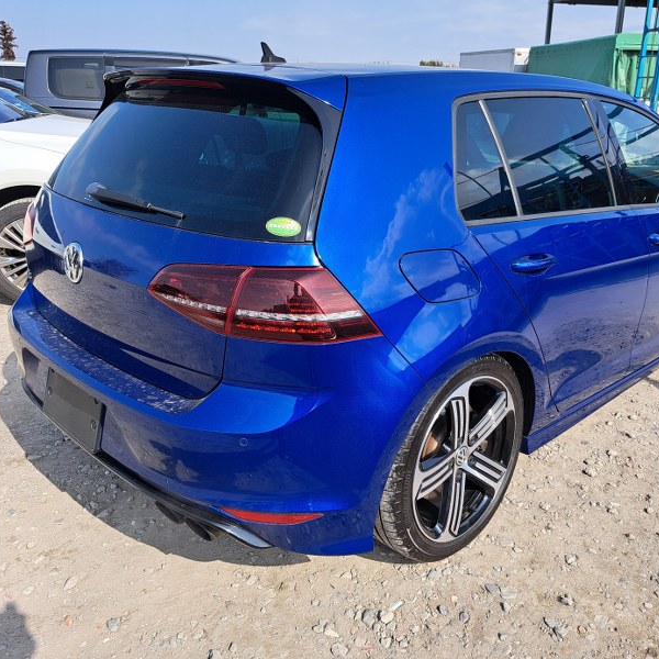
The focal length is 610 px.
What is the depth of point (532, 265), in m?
1.850
